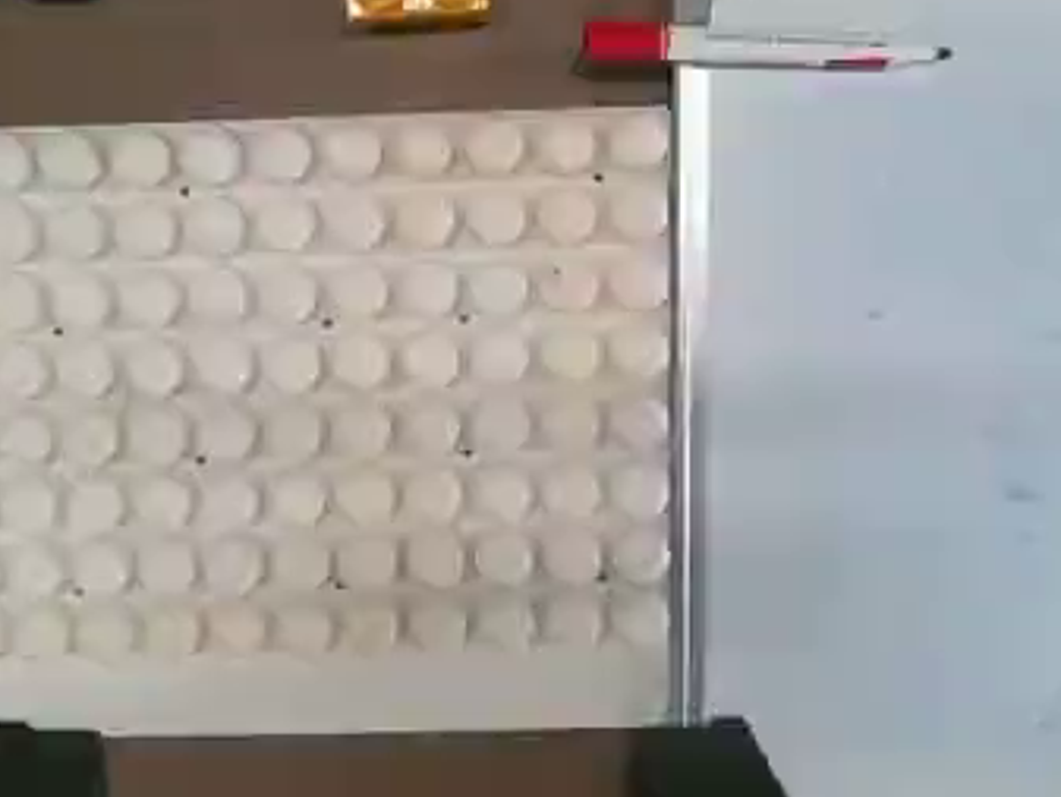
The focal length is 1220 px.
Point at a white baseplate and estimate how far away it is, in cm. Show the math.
Location: (269, 426)
Edges: (251, 125), (266, 733)
Apparent size = sqrt((266 - 251)**2 + (733 - 125)**2) = 608 px
Physical size ~ 29.5 cm
Distance = focal length * physical size / apparent size = 1220 * 29.5 / 608 = 59.2 cm
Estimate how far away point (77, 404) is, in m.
0.56
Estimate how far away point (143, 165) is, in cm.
54.4
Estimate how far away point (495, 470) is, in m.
0.56
